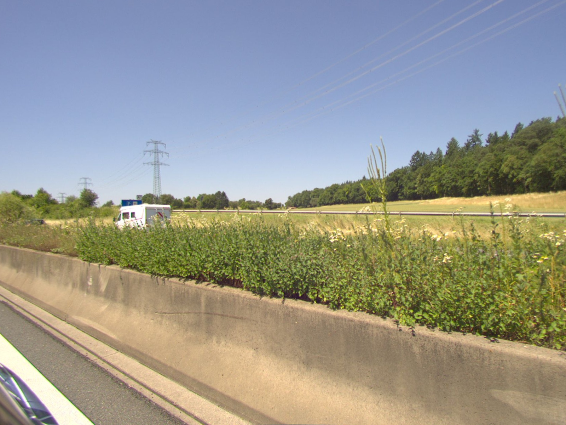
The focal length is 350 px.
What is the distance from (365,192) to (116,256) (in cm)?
337

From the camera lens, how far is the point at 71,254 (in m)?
6.11

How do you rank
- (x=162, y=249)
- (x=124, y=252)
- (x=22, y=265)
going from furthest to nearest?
1. (x=22, y=265)
2. (x=124, y=252)
3. (x=162, y=249)

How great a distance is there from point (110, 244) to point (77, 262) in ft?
3.44

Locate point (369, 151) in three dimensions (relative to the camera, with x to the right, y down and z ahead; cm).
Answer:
(74, -50, 298)

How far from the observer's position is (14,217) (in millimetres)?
13772

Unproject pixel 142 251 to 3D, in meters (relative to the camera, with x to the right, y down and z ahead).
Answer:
(-1.70, 0.46, 4.36)

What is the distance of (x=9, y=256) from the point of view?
27.9 feet

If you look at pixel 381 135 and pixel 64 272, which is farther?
pixel 64 272

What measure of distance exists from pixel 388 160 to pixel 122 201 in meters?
51.6

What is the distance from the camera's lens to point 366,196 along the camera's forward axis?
3.72 metres

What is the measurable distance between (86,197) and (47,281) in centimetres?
7081

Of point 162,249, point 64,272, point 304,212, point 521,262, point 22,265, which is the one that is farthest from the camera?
point 304,212

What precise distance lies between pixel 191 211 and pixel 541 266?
4792 cm

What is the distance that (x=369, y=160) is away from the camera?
3.08m

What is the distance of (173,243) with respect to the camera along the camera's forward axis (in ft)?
13.3

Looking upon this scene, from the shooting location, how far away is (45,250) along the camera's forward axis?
6997 mm

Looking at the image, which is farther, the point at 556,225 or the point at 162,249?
the point at 556,225

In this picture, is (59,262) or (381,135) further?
(59,262)

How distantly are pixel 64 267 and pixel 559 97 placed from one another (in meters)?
6.66

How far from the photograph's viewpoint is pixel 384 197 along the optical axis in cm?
302

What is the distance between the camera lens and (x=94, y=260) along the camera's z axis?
17.1ft

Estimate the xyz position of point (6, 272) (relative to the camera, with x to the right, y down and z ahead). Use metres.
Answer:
(-6.37, 1.35, 8.44)
